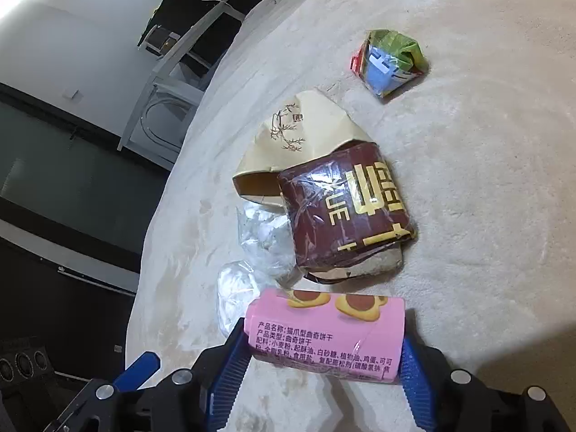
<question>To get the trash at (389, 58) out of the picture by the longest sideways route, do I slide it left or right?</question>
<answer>left</answer>
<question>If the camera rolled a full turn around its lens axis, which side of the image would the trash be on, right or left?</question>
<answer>right</answer>
